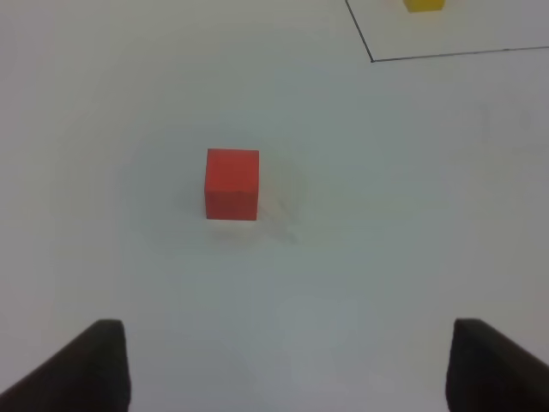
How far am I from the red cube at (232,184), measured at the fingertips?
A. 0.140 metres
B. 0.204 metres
B.
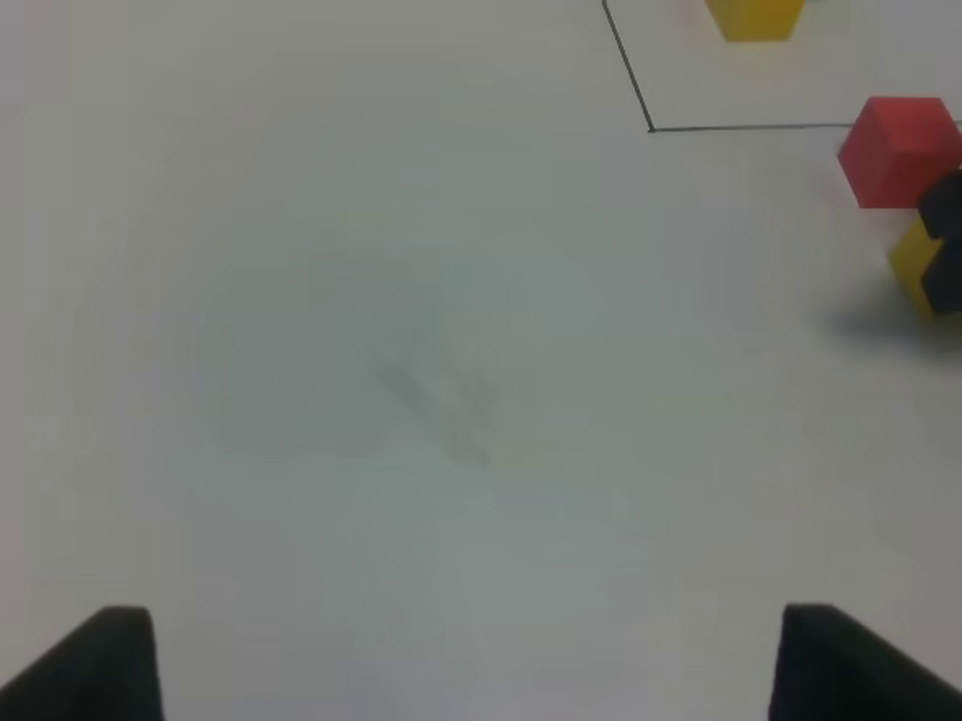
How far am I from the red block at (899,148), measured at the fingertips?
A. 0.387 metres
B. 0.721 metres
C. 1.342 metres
A.
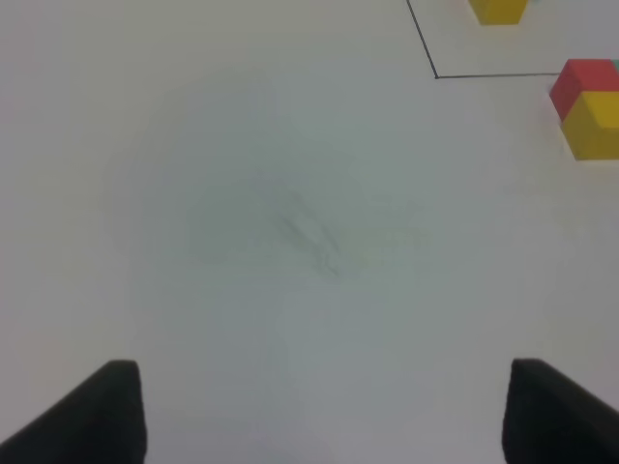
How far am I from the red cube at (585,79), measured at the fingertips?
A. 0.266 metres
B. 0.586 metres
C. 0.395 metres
C.
